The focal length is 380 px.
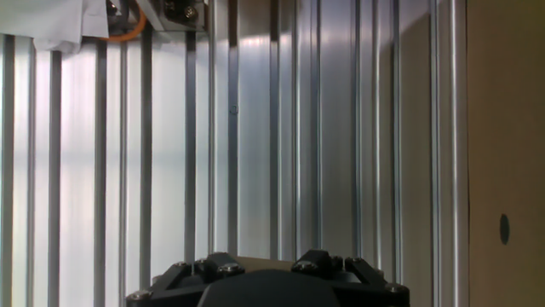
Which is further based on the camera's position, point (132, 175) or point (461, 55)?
point (461, 55)

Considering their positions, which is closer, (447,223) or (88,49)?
(88,49)

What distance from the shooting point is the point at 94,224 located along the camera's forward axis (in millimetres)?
351

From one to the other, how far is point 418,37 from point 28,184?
0.392 metres

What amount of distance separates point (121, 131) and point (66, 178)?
0.208ft

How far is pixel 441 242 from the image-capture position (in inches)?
15.04

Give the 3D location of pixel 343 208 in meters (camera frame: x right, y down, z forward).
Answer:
(0.067, 0.057, 0.374)

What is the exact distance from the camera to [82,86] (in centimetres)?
35.2

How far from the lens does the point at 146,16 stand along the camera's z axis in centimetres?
32.0

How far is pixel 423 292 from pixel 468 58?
0.236 meters

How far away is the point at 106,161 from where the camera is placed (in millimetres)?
353

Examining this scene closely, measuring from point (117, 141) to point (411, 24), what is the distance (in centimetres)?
30.5

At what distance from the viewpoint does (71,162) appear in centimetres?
35.0

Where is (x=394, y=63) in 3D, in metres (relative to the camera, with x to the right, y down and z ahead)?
(0.118, -0.086, 0.382)

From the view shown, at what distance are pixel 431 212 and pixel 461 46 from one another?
0.554ft

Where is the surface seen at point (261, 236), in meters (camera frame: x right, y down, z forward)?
(-0.013, 0.082, 0.365)

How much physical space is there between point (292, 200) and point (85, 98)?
213mm

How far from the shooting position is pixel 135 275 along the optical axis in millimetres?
353

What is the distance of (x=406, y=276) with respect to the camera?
378 millimetres

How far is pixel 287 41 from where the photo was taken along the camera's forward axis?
37.1cm

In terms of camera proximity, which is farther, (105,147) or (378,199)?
(378,199)
